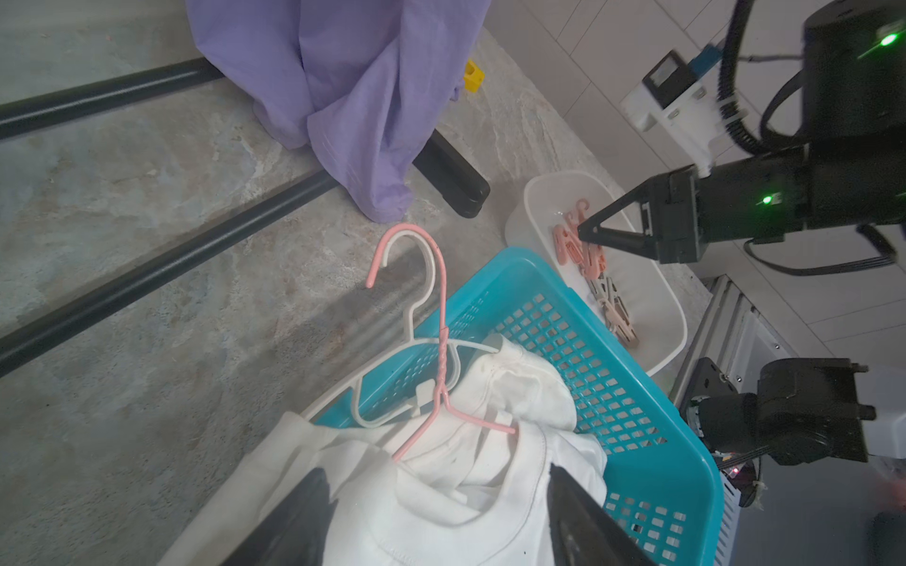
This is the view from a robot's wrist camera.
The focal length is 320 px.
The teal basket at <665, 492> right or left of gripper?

Right

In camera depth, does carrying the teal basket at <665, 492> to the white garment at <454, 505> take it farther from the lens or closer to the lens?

Closer

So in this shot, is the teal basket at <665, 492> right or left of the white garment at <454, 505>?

Right

